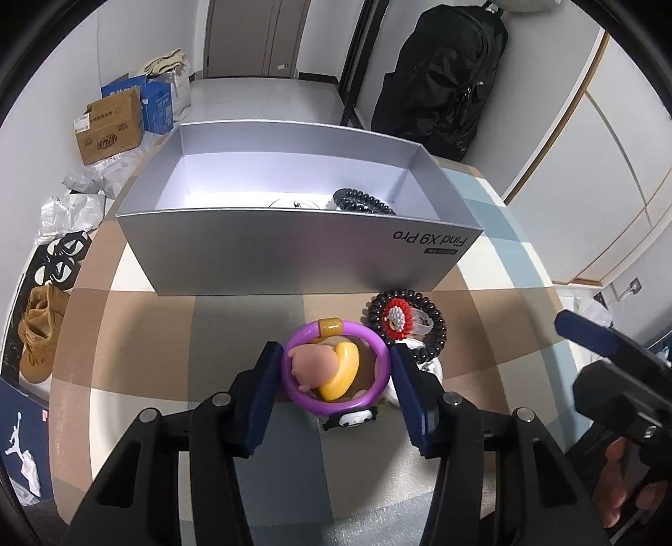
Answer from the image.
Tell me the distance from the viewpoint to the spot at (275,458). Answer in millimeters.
97 millimeters
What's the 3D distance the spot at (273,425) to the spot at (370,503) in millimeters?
62 millimeters
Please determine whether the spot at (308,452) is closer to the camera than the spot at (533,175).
yes
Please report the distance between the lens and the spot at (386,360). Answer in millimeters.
115 millimeters
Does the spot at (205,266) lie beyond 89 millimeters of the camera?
yes
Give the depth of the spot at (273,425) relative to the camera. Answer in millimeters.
106 millimeters
